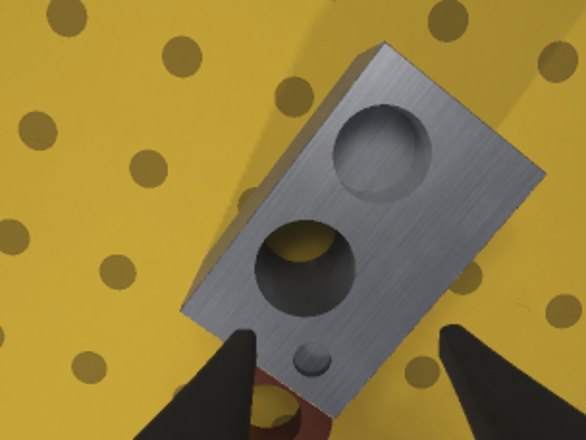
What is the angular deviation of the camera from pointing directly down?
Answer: 12 deg
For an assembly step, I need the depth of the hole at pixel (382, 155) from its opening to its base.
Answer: 1 inch
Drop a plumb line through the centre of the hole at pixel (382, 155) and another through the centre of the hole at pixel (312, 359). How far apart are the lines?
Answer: 3 inches
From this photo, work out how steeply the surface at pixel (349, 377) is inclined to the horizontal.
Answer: 0 deg
